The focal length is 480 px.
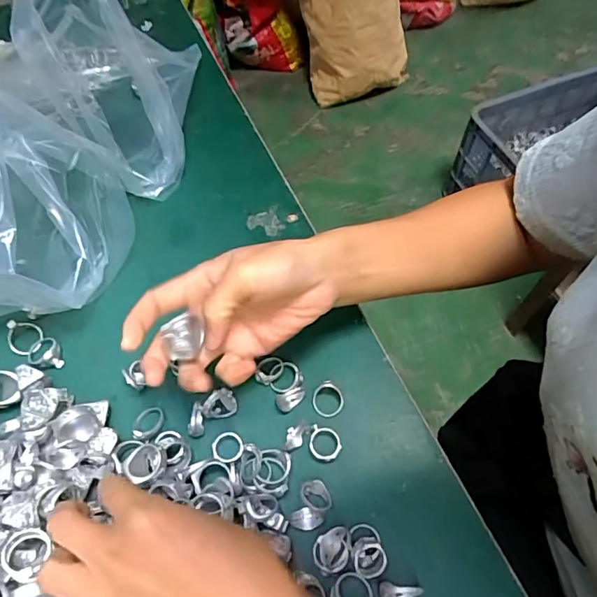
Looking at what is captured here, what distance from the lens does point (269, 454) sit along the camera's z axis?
13.30 inches

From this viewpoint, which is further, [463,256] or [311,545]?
[463,256]

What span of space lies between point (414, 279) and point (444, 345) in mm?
820

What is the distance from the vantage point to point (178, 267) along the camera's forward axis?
43.3 cm

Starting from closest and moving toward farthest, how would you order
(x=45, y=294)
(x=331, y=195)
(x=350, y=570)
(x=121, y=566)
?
(x=121, y=566) < (x=350, y=570) < (x=45, y=294) < (x=331, y=195)

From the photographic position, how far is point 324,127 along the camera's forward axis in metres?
1.565

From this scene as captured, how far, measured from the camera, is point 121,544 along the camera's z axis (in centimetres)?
22.3

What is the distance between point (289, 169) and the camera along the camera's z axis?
147.3 cm

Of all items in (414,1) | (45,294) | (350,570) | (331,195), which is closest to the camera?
(350,570)

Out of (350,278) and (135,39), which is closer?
(350,278)

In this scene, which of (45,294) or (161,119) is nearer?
(45,294)

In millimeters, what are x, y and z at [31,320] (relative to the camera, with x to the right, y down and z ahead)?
(-216, 18, 390)

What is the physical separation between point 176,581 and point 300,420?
0.153 m

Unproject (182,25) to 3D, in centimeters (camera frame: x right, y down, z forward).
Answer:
(-14.1, -33.1, 58.6)

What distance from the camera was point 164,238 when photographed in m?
0.436

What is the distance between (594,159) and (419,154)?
1284 millimetres

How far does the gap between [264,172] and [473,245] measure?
0.217 m

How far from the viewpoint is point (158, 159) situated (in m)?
0.456

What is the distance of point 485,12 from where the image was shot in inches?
71.65

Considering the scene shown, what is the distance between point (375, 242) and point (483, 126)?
1065 mm

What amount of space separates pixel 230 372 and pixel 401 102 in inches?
60.75

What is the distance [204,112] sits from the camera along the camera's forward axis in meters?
0.509

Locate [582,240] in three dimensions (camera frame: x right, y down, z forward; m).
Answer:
(0.192, -0.039, 0.326)
